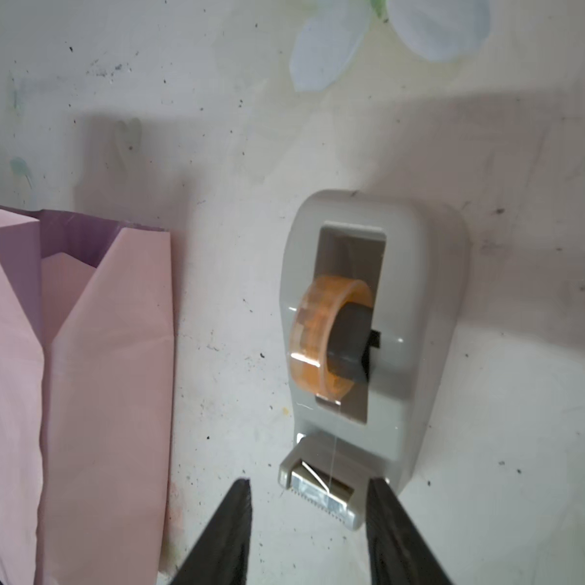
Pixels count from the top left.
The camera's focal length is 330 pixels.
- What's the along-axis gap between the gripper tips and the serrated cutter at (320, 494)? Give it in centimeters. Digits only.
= 2.1
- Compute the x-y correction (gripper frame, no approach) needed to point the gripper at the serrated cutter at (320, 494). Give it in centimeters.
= right 0.6, then down 2.8
